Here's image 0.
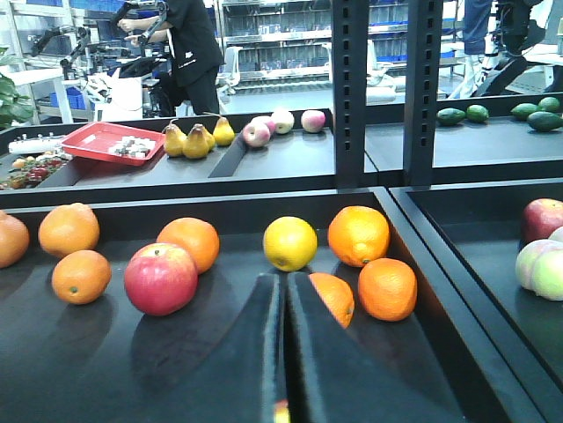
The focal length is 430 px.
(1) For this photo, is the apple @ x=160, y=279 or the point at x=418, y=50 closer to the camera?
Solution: The apple @ x=160, y=279 sits closer.
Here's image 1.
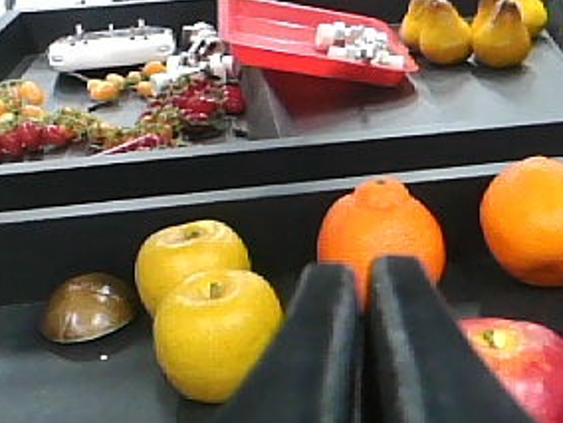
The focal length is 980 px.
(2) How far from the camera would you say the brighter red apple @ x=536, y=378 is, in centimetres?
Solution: That's 51.0 centimeters.
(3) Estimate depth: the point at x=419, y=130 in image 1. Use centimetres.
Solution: Its depth is about 87.7 centimeters.
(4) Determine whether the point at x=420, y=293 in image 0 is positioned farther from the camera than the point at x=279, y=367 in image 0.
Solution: yes
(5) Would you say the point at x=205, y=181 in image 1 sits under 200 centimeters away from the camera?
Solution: yes
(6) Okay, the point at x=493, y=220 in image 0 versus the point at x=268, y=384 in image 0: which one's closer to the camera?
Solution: Looks like the point at x=268, y=384 in image 0.
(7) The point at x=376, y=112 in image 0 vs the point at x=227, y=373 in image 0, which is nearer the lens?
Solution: The closer one is the point at x=227, y=373 in image 0.
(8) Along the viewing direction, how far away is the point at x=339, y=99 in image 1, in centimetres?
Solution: I'd estimate 119.1 centimeters.
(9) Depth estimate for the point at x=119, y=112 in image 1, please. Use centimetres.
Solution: Maybe 121.8 centimeters.
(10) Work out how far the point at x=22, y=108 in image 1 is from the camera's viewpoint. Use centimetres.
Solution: That's 118.8 centimeters.
